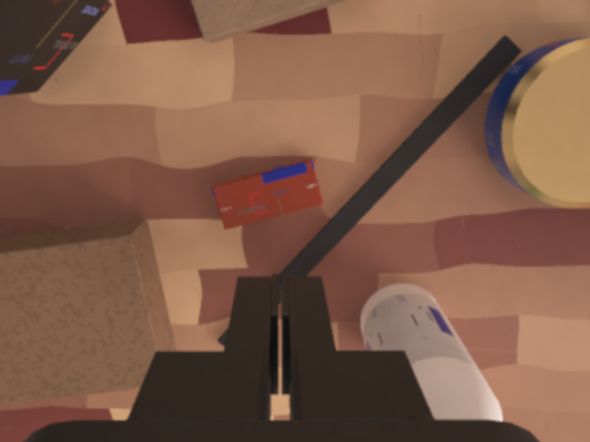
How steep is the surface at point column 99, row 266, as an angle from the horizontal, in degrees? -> 0
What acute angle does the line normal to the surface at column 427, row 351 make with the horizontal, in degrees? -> 0
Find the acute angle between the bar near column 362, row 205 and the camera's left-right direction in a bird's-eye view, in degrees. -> 48
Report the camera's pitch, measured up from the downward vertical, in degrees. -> 16
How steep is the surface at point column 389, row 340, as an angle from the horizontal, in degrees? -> 90
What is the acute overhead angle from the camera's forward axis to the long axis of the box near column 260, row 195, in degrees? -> 77
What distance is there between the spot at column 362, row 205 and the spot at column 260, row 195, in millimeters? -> 60
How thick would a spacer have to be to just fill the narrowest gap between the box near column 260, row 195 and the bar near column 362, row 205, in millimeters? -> 11
